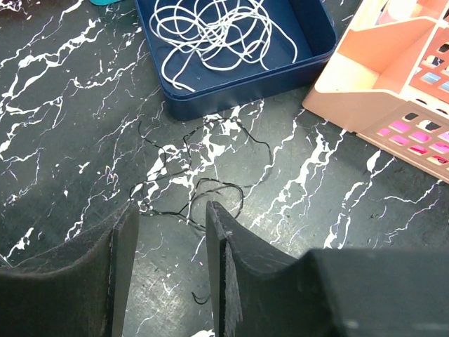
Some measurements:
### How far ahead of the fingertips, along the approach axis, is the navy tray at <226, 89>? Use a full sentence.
Depth-wise, along the approach, the navy tray at <226, 89> lies in front of the fingers by 0.174m.

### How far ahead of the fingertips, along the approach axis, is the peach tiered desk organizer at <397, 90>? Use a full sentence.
Depth-wise, along the approach, the peach tiered desk organizer lies in front of the fingers by 0.137m.

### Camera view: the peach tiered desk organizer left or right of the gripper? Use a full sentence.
Relative to the gripper, the peach tiered desk organizer is on the right.

